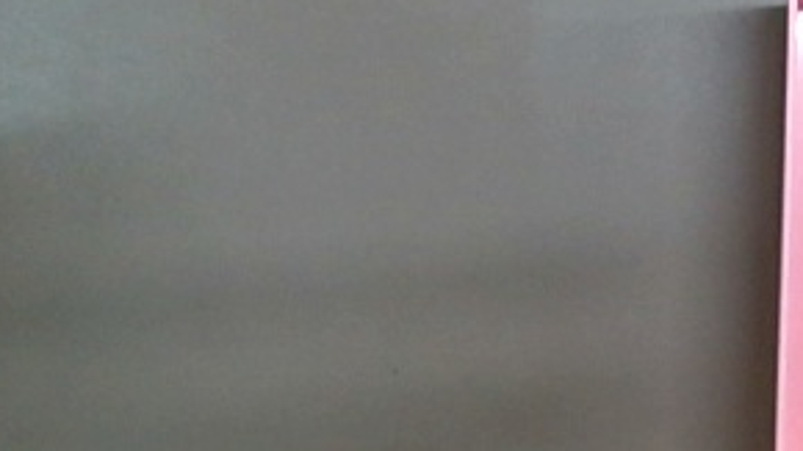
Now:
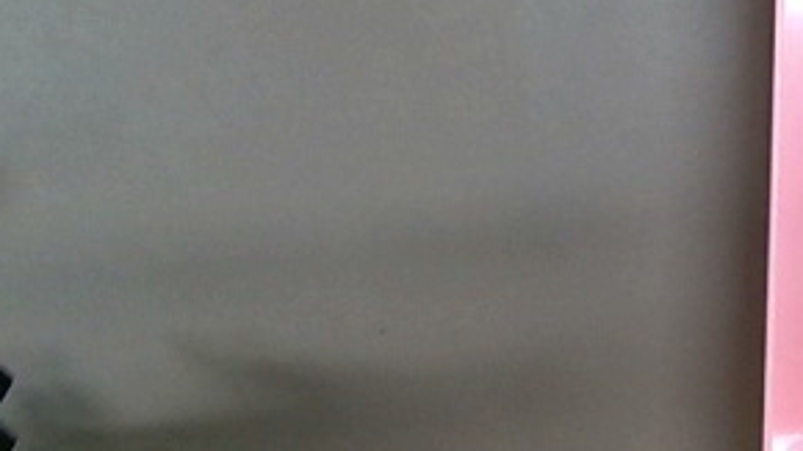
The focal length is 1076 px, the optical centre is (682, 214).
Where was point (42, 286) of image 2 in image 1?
[60, 325]
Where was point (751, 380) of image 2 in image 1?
[762, 422]
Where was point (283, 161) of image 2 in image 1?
[300, 203]
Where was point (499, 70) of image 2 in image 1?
[514, 114]
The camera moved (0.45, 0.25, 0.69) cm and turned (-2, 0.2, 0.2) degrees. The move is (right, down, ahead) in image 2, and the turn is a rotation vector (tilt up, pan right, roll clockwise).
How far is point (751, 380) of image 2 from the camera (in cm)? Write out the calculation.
In image 1: (762, 422)
Lens distortion: small
Without the rotation = (762, 422) rotated by (2, -0.2, -0.2) degrees = (758, 383)
Parallax in x = 758 − 751 = 7 px, too small to triangulate
Depth ≈ 63.8 cm
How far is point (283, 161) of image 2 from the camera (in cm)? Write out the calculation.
In image 1: (300, 203)
Lens distortion: small
Without the rotation = (300, 203) rotated by (2, -0.2, -0.2) degrees = (295, 167)
Parallax in x = 295 − 283 = 12 px
Pixels from centre = 295 − 682 = -387 px
Depth = (focal length × move right − pixels from centre × move ahead) ÷ parallax = (1076 × 0.45 − (-387) × 0.69) ÷ 12 = (484.2 − (-267.03)) ÷ 12 = 751.23 ÷ 12 = 62.6 cm
